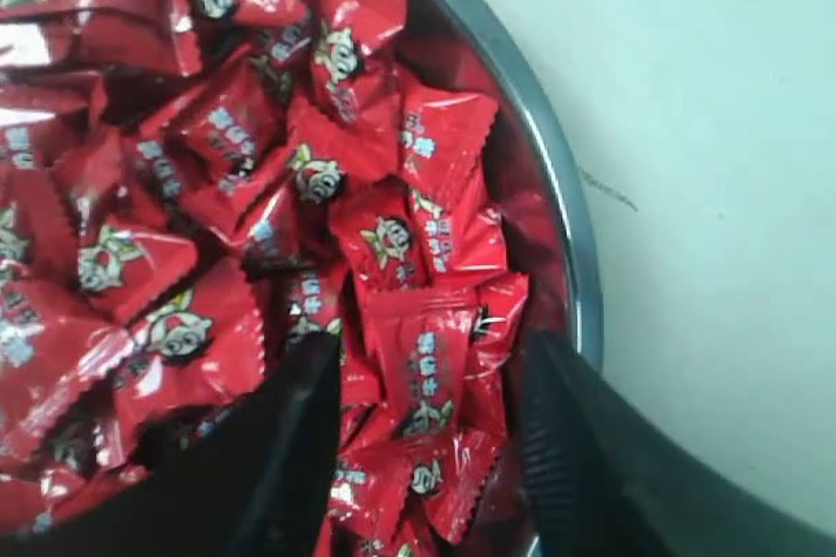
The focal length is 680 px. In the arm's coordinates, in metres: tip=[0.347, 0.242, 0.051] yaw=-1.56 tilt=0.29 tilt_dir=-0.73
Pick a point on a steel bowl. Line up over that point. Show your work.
Steel bowl: at (459, 47)
Going straight down, the gripper lands at: (399, 308)
Offset right in the picture ≈ 0.013 m
Offset up in the picture ≈ 0.061 m
Picture right, in the arm's axes = (cos(yaw), sin(yaw)) = (cos(-1.56), sin(-1.56)) = (0.011, -1.000)
Picture up, in the arm's axes = (-sin(yaw), cos(yaw)) = (1.000, 0.011)
Move = offset right · picture right + offset up · picture up = 0.013 · (0.011, -1.000) + 0.061 · (1.000, 0.011) = (0.061, -0.012) m
Target = tip + move = (0.347, 0.242) + (0.061, -0.012) = (0.408, 0.230) m
Length of the move = √(0.061² + (-0.012)²) = 0.062 m
Lined up already (within 0.02 m)? 0.062 ≥ 0.02, so no
